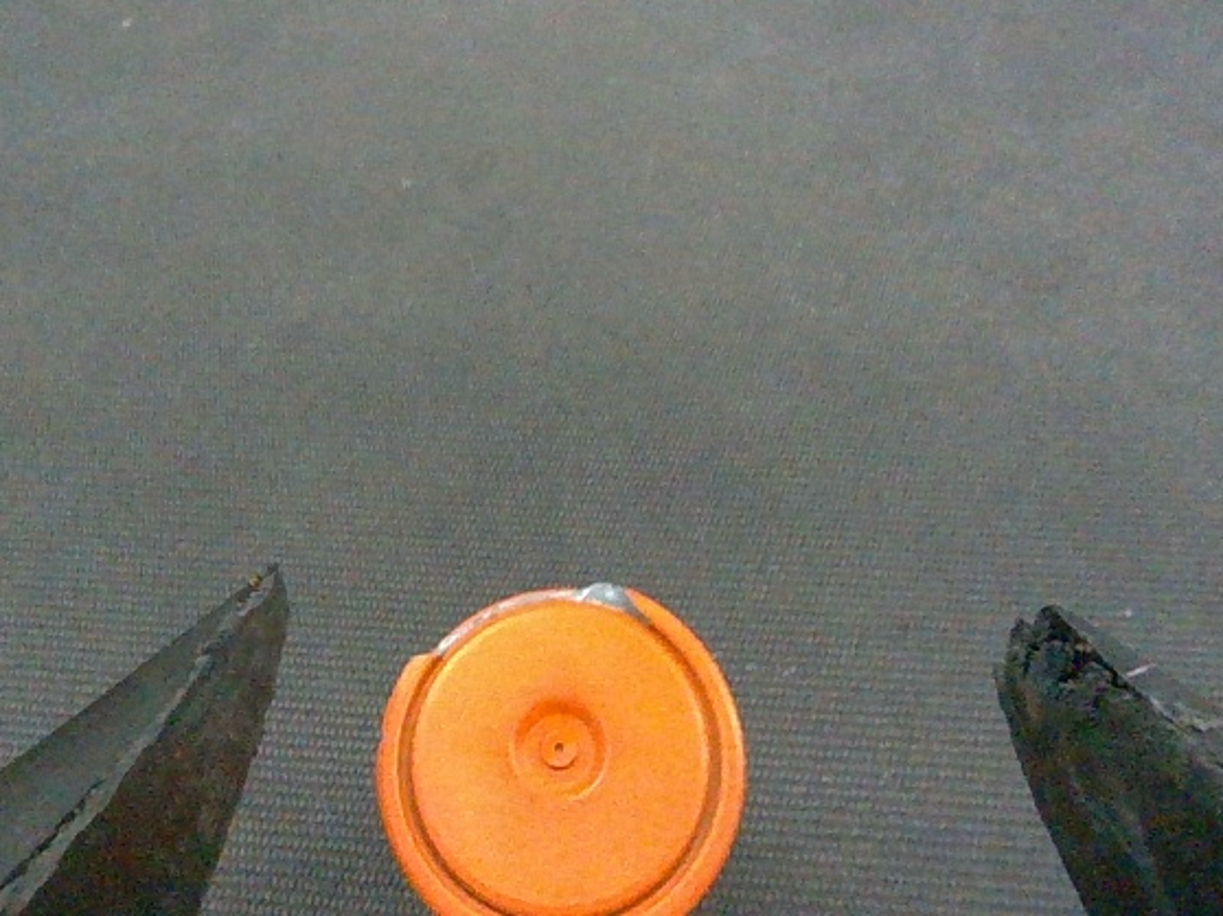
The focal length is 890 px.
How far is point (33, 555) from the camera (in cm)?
22.6
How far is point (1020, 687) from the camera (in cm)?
9.8
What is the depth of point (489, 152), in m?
0.33
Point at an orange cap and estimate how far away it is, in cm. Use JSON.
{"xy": [562, 763], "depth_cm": 10.6}
